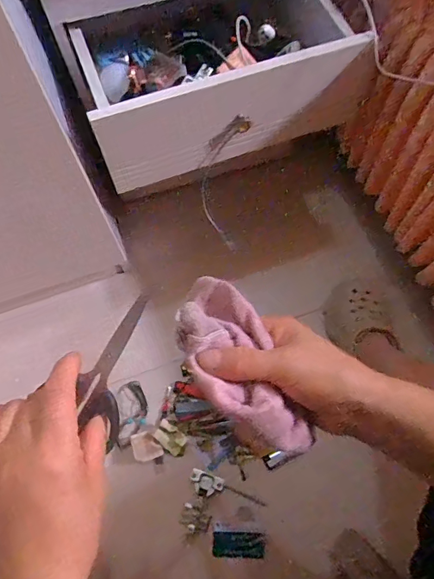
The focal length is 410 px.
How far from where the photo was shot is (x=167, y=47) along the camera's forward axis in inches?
27.64

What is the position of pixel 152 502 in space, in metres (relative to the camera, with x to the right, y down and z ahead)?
(-0.113, 0.374, 0.716)

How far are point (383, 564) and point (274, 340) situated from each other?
20.78 inches

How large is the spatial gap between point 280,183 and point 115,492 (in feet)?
1.955

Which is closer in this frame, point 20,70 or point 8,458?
point 8,458

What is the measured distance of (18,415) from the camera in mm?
257

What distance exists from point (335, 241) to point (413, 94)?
0.789 feet

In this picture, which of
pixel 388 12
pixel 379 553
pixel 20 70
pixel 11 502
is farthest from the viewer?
pixel 20 70

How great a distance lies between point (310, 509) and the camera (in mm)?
665

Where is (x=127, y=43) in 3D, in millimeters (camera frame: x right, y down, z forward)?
(-149, -410, 707)

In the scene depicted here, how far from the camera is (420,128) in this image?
2.207 ft

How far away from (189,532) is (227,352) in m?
0.565

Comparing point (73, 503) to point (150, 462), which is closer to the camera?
point (73, 503)

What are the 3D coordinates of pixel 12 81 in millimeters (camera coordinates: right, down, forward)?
(-382, -387, 794)

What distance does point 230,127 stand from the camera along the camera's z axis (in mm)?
639

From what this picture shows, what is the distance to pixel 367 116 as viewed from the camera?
67.4 centimetres

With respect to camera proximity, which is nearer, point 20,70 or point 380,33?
point 380,33

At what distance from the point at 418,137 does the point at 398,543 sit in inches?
24.80

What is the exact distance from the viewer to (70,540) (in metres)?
0.235

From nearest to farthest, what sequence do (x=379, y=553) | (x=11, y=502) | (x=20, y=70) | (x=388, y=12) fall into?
(x=11, y=502) < (x=379, y=553) < (x=388, y=12) < (x=20, y=70)

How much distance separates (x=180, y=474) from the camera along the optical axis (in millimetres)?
729

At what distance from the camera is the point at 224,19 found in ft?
2.278

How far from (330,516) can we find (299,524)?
54 millimetres
